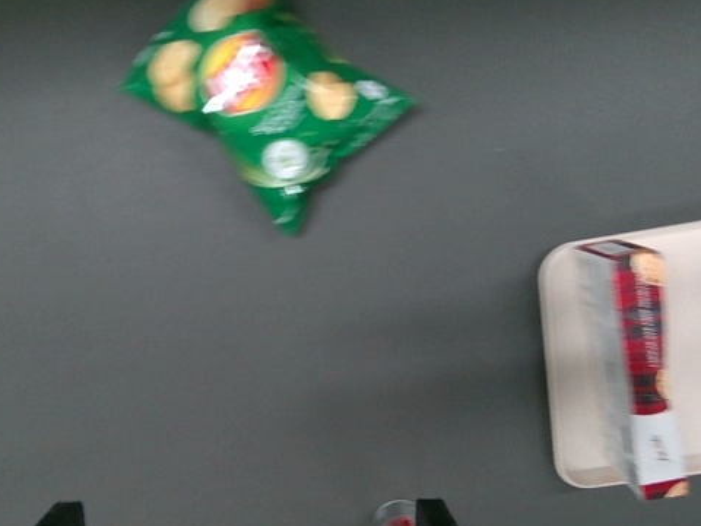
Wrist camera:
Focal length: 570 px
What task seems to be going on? A gripper seems to be moving packaged snacks to or from a tray.
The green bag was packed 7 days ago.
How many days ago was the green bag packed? 7 days ago
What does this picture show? A green snack bag lies on a grey surface, with a red and white box in a pale tray at the right and dark gripper tips at the bottom edge.
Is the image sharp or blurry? Somewhat blurry
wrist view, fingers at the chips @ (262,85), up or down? up
